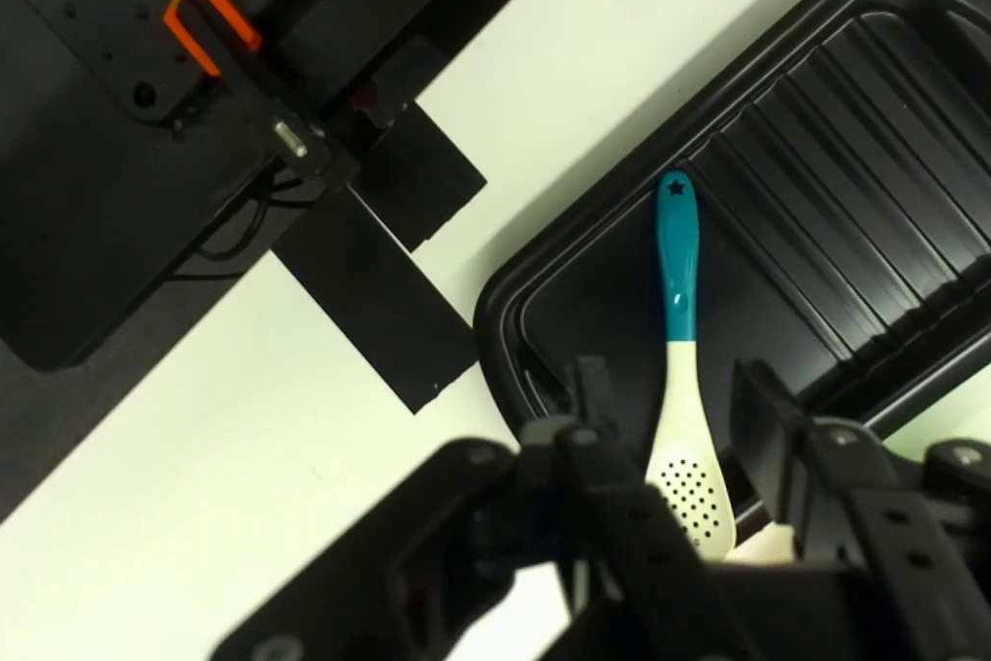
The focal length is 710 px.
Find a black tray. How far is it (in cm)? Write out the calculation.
Pixel: (897, 148)
Edge pixels: (680, 111), (936, 399)
Size in the image = sqrt((936 - 680)^2 + (399 - 111)^2) = 385 px
True size: about 15.4 cm
Depth = focal length * true size / size in the image = 710 * 15.4 / 385 = 28.4 cm
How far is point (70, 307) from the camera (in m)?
0.36
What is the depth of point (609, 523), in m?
0.10
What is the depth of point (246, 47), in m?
0.30
